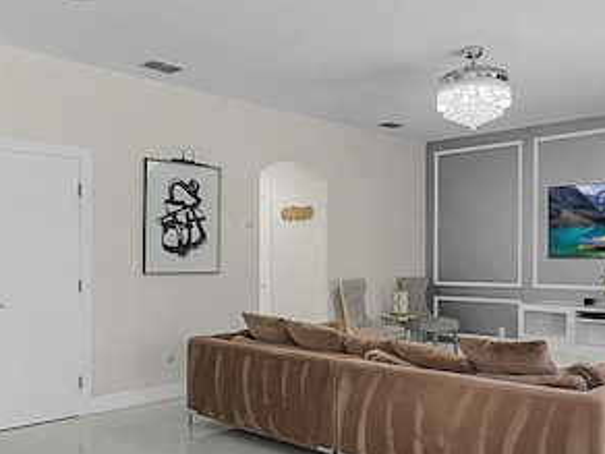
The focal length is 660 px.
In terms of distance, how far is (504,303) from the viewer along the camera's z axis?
25.1 feet

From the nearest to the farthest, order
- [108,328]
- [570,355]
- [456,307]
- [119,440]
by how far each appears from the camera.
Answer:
[119,440], [108,328], [570,355], [456,307]

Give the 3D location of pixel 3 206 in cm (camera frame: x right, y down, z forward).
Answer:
(-217, -14, 492)

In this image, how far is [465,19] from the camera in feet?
13.7

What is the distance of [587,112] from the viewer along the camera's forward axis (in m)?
6.78

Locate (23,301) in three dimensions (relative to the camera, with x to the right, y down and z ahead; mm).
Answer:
(-2061, 566, 4970)

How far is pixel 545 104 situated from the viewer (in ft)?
21.1

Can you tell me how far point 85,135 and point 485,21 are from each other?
3.13 meters

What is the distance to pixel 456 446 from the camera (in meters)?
3.15

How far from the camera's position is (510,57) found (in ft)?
16.2

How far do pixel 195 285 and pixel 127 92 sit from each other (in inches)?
69.1

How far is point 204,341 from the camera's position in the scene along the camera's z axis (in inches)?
183

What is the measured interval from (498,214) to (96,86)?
4.70 meters

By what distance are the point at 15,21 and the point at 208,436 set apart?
3017 millimetres

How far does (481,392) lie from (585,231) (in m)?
4.54

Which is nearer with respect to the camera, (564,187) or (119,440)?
(119,440)

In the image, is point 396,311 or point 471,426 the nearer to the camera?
point 471,426

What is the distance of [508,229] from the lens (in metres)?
7.68

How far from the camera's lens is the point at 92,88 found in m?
5.42

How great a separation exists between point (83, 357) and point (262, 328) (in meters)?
1.69

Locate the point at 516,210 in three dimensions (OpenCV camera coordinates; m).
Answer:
(2.49, -0.18, 7.61)

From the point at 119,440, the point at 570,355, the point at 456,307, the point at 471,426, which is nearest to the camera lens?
the point at 471,426

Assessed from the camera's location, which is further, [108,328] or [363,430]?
[108,328]
